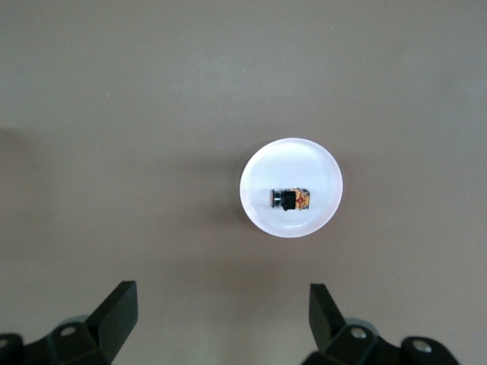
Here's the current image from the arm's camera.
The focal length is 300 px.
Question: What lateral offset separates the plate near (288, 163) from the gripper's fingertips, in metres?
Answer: 0.092 metres right or so.

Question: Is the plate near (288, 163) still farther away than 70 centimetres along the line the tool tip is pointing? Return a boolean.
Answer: false

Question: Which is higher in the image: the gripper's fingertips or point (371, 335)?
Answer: The gripper's fingertips are higher in the image.

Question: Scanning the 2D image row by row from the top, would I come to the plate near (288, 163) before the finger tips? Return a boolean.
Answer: True.

